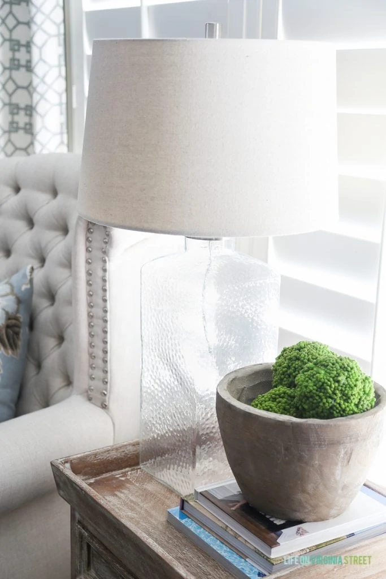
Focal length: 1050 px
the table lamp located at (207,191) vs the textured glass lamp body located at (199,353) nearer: The table lamp.
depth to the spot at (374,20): 1.65 m.
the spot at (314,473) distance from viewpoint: 1.42 m.
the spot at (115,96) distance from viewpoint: 1.45 m.
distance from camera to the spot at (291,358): 1.50 m.
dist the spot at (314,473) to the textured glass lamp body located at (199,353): 0.31 m.
